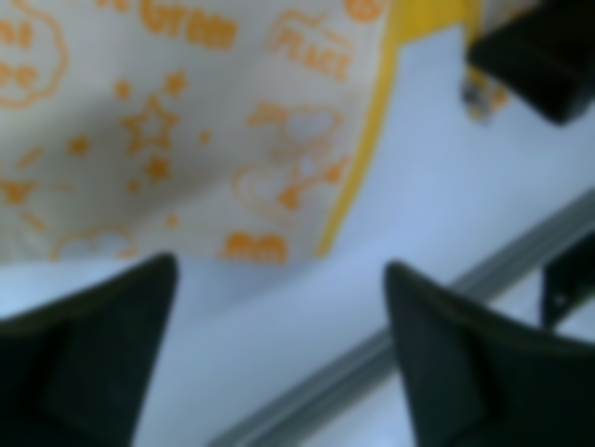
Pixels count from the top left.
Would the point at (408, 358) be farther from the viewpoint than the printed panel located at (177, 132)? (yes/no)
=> No
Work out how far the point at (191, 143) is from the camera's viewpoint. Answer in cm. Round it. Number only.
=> 17
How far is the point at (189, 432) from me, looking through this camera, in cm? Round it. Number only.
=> 24
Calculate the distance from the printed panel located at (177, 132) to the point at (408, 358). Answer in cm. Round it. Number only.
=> 13
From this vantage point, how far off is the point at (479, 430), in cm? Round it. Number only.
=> 7
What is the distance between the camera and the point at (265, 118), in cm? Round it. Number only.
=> 19
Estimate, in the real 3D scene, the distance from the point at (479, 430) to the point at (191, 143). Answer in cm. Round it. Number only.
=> 15
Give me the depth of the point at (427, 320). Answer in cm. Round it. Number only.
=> 10
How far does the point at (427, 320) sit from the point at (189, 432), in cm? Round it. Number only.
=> 20
